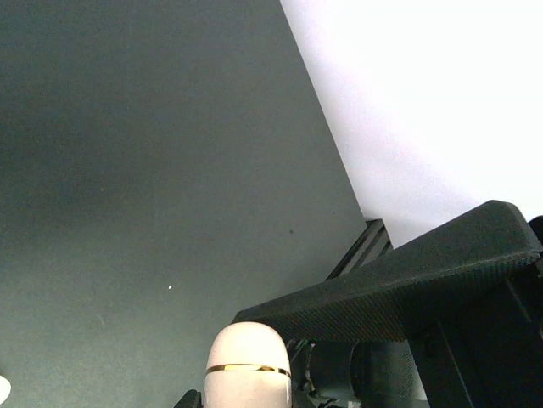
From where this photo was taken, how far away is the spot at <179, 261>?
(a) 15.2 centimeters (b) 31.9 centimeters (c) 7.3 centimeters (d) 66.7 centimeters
b
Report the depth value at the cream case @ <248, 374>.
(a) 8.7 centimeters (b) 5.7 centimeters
a
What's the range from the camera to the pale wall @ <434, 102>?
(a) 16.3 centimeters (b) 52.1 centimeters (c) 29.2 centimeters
b
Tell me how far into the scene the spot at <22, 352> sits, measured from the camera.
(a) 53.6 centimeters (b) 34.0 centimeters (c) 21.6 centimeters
c
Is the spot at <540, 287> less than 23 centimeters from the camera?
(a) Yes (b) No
a
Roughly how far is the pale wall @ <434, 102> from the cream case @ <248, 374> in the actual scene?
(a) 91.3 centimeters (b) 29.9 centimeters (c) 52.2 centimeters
c
